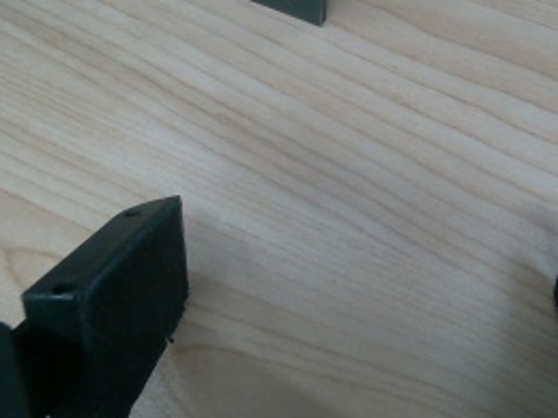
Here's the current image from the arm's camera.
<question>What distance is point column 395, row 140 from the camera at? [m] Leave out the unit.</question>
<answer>0.117</answer>
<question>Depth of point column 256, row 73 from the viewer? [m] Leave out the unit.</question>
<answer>0.131</answer>
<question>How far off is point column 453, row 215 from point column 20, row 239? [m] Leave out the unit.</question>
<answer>0.101</answer>
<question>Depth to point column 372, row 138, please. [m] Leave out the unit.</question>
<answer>0.118</answer>
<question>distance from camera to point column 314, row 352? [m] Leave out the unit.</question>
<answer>0.096</answer>
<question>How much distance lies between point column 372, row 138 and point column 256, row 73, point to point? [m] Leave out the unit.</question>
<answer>0.038</answer>
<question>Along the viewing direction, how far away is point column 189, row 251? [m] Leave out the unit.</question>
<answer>0.109</answer>
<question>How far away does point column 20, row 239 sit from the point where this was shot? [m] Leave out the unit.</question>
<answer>0.114</answer>
